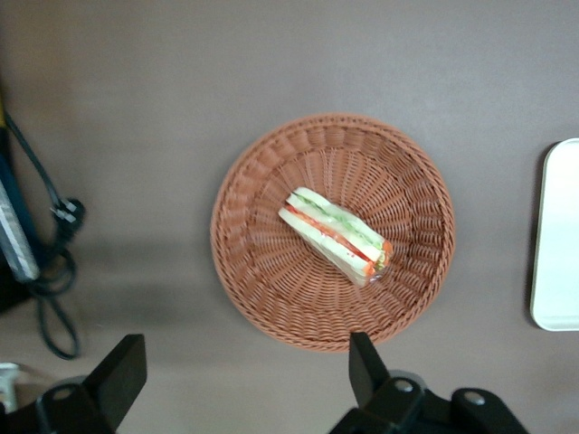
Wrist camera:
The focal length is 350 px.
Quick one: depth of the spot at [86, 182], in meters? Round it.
approximately 0.46m

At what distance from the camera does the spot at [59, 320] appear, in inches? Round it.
approximately 20in

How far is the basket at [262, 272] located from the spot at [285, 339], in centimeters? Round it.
approximately 9cm

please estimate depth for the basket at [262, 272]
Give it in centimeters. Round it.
approximately 47cm

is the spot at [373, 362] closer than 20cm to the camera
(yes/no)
yes

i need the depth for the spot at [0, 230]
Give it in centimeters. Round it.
approximately 37cm

